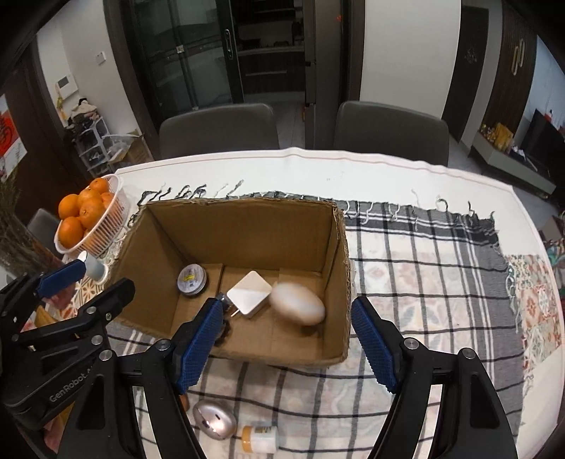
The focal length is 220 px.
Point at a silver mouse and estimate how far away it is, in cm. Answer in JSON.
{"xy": [214, 418], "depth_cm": 19.2}
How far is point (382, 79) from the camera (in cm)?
89.1
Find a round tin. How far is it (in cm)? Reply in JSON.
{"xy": [191, 279], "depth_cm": 29.9}
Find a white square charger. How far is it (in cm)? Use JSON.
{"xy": [249, 294], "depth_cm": 28.6}
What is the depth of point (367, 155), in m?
0.497
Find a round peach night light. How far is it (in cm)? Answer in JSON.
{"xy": [297, 304], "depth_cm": 25.3}
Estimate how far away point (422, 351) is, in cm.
6.5
